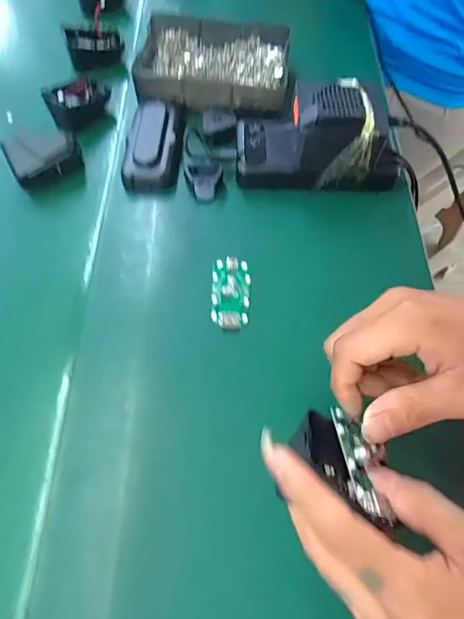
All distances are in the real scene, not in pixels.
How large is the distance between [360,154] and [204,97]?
0.18 meters

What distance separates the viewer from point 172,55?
48.9 cm

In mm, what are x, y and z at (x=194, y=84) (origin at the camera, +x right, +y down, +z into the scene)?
(-38, -227, 428)

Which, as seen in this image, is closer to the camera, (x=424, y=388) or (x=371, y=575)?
(x=371, y=575)

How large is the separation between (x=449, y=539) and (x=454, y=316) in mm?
107

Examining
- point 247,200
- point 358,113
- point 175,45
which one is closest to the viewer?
point 358,113

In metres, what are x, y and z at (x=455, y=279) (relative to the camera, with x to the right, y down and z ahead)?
(0.619, -0.085, 1.198)

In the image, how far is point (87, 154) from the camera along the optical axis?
17.57 inches

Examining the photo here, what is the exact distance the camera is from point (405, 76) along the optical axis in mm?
606

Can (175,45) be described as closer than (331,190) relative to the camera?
No

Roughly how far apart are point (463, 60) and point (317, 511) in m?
0.64

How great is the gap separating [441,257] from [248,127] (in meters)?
0.85

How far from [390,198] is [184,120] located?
9.01 inches

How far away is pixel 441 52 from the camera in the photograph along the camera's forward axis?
1.873 ft

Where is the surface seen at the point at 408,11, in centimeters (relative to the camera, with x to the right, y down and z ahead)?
(22.9, -38.8, 54.8)

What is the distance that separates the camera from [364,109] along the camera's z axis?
0.36m

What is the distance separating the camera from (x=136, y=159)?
0.40 meters

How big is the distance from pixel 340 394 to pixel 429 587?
0.10m

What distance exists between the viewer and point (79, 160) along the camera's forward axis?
44.0cm

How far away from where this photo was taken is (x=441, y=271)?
1.13m

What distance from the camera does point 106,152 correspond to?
46.5 centimetres

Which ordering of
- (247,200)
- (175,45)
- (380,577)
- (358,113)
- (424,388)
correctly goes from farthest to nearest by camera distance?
(175,45) > (247,200) > (358,113) > (424,388) > (380,577)

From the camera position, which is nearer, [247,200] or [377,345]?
[377,345]
